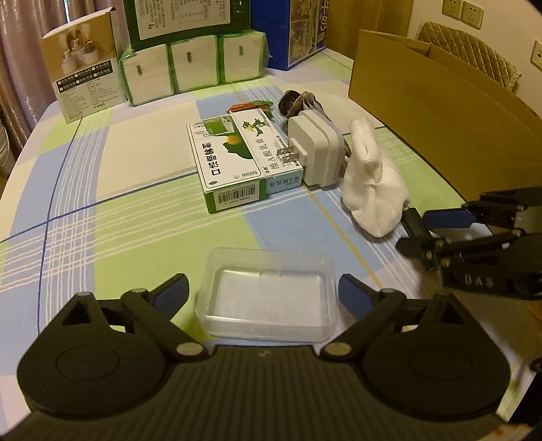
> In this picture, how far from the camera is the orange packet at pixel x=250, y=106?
~29.8 cm
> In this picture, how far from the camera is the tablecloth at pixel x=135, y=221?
~22.0 cm
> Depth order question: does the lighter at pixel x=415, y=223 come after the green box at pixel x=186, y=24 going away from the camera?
no
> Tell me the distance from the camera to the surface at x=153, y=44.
~30.5 cm
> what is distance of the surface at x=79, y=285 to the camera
~17.3 cm
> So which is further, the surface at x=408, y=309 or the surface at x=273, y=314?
the surface at x=273, y=314
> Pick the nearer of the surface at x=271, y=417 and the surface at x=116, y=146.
the surface at x=271, y=417
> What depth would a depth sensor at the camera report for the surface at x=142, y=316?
~7.4 cm
